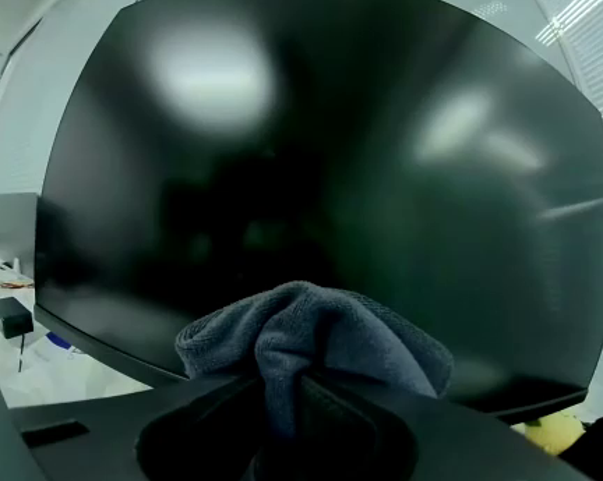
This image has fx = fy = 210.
Q: Which is nearer to us in this shot, the bunched blue-grey cloth at (313, 340) or the point at (157, 225)?
A: bunched blue-grey cloth at (313, 340)
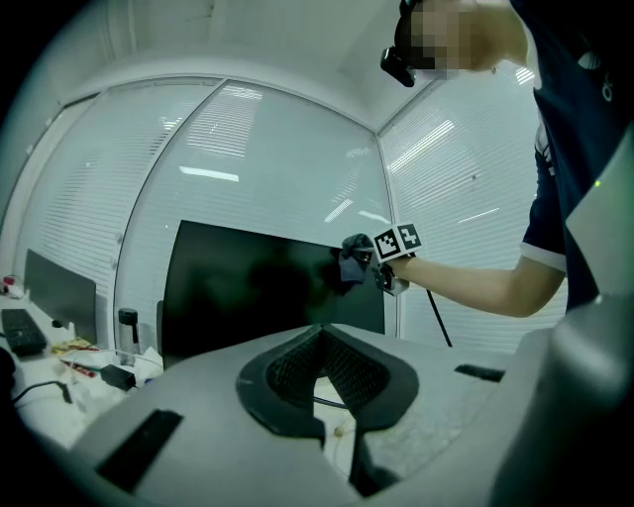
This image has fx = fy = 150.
Q: Which is nearer to us in this shot, the cloth at (352, 262) or the point at (249, 237)?
A: point at (249, 237)
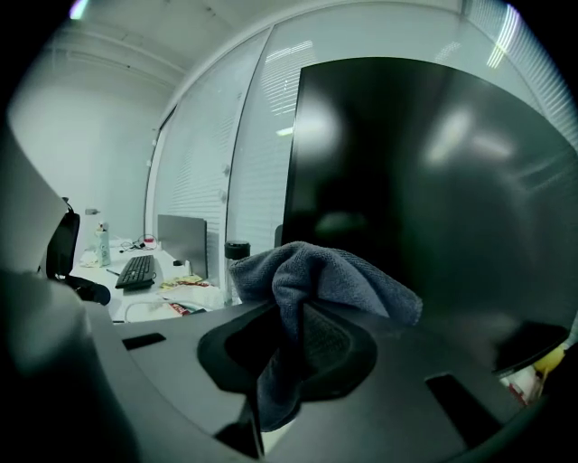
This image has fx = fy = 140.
Q: Which is nearer to us in this shot, the point at (205, 321) or the grey-blue cloth at (316, 281)?
A: point at (205, 321)
